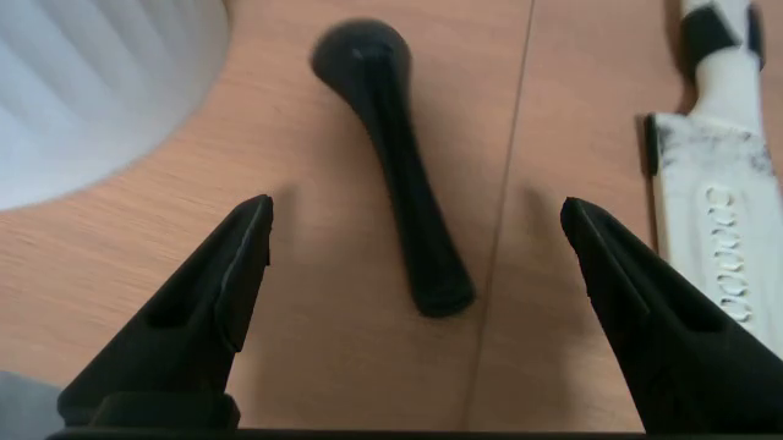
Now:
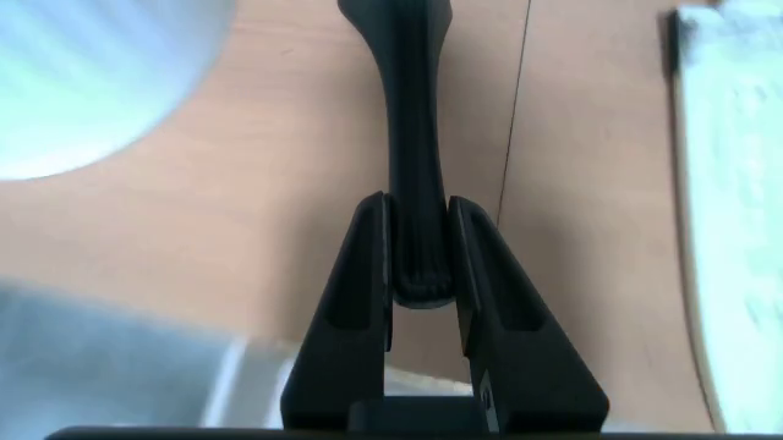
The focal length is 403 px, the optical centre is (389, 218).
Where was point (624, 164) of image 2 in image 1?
hidden
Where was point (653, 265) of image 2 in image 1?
hidden
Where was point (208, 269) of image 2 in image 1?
hidden
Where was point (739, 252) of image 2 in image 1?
hidden
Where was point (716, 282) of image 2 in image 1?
hidden
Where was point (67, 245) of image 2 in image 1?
out of view
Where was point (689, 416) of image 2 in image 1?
out of view
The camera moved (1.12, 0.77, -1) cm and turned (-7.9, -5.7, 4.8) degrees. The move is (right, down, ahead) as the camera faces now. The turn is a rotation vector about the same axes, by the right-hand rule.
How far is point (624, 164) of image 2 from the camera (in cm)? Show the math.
In image 1: hidden, so can't triangulate
Estimated depth ≈ 17.9 cm
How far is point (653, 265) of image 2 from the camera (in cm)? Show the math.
In image 1: hidden, so can't triangulate
Estimated depth ≈ 16.1 cm
